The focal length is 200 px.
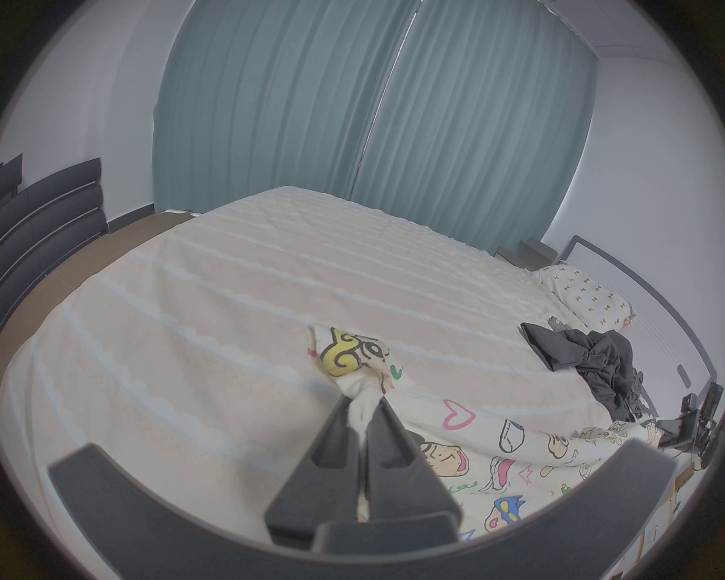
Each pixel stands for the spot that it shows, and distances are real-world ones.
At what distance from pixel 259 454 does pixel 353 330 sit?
0.544 ft

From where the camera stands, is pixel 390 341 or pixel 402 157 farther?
pixel 402 157

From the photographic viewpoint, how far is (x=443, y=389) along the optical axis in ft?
0.67

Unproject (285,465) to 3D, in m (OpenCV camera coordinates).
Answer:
(-0.055, 0.128, 0.107)

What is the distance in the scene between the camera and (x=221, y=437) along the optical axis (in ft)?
0.35

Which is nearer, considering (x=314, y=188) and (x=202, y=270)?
(x=202, y=270)

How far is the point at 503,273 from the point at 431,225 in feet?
2.13

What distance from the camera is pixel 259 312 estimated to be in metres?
0.22

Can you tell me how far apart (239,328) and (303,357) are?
0.08 metres

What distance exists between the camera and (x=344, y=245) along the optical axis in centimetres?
45.8

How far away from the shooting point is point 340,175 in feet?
3.71

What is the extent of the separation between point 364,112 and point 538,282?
1471 mm

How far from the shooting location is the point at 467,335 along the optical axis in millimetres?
307

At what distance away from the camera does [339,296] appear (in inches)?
11.47

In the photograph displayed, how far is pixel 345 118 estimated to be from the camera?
929mm

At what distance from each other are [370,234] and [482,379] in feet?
1.60

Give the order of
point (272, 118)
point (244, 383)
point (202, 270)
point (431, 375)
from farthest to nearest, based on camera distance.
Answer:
point (272, 118) > point (202, 270) > point (431, 375) > point (244, 383)

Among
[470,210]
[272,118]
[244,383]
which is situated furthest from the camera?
[470,210]

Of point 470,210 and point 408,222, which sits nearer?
point 408,222

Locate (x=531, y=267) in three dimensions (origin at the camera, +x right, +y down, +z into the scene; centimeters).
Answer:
(126.3, -17.0, 115.9)

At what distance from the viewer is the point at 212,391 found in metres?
0.13

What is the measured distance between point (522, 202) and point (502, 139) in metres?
0.54

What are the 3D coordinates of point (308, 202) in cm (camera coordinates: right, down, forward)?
(-20.9, -34.9, 72.5)
